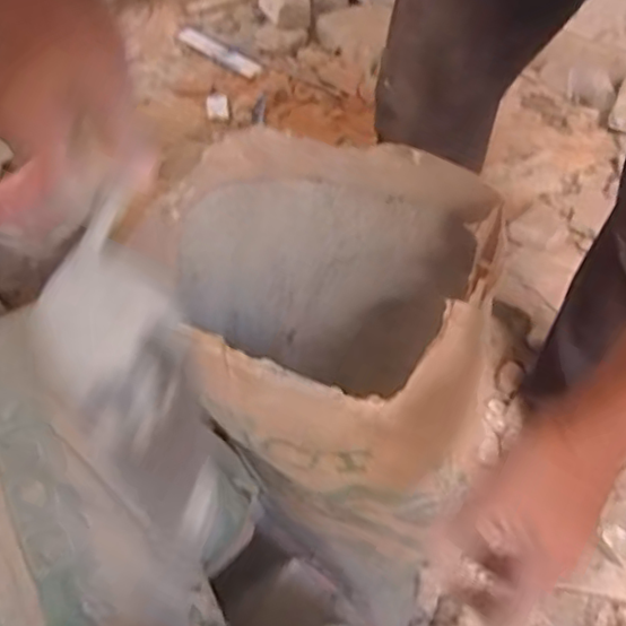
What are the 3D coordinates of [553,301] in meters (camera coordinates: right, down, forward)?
(0.392, -0.025, 1.113)

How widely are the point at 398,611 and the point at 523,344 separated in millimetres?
429

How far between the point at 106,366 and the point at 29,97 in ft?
0.445

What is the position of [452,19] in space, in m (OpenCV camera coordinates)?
(0.129, -0.272, 0.609)

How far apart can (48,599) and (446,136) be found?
533mm

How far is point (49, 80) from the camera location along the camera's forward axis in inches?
11.72

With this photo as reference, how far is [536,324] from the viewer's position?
108.2cm

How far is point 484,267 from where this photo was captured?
0.551m

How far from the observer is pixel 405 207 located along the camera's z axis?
652 mm

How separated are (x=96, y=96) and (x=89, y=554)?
372 millimetres

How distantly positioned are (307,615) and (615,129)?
1.063 metres

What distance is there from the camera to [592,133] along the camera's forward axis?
1.313m

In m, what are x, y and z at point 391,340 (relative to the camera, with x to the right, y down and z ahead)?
(0.073, 0.022, 0.638)

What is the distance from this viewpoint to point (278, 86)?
1375mm

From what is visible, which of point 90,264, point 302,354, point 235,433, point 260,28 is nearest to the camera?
point 90,264

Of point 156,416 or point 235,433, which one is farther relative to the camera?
point 235,433

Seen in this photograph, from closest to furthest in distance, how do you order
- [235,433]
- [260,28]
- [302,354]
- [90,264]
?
[90,264] < [235,433] < [302,354] < [260,28]

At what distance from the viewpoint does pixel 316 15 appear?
56.36 inches

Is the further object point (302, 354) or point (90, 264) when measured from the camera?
point (302, 354)

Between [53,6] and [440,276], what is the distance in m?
0.425

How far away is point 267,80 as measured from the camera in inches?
54.66

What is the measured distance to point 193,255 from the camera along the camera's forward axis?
25.52 inches

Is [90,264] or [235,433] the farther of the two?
[235,433]
